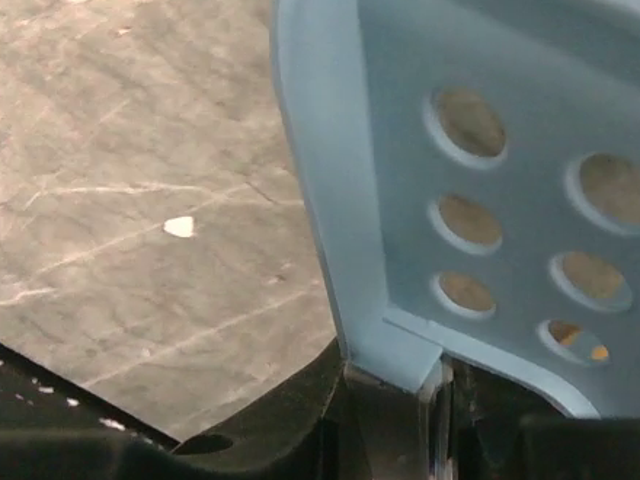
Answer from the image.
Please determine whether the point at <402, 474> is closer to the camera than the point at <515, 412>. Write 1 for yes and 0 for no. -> 0
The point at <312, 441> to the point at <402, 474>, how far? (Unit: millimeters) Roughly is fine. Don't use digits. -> Forty-seven millimetres.
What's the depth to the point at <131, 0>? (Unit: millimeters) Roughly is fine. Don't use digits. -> Two hundred eight millimetres.
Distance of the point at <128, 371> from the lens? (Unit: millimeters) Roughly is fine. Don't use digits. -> Two hundred sixty-five millimetres.
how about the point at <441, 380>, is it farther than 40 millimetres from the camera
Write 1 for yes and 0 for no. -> 1
